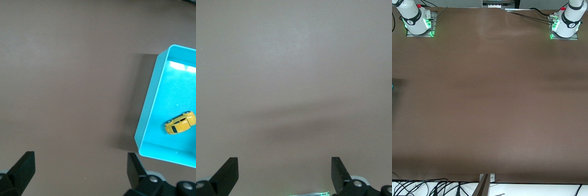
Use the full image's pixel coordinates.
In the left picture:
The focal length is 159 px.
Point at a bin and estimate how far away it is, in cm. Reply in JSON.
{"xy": [147, 118], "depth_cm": 45.6}
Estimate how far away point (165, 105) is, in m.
0.541
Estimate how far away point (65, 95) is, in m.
0.542
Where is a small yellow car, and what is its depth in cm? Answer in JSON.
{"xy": [181, 122], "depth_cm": 51.0}
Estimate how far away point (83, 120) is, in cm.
55.1
